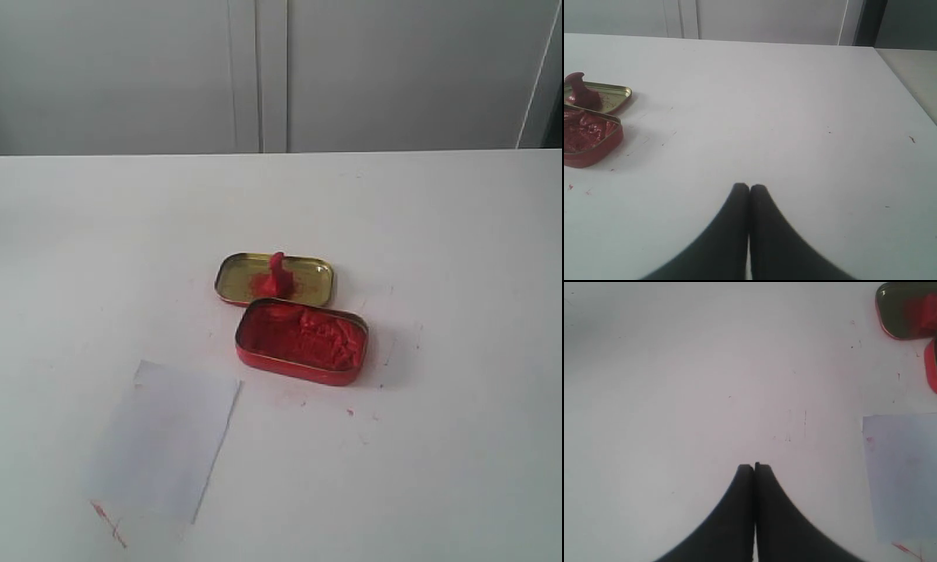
- the white paper at (901, 475) ahead of fingertips along the gripper's axis: 7.3 inches
- the white paper at (901, 475) side-to-side offset from the jaws: right: 6.8 inches
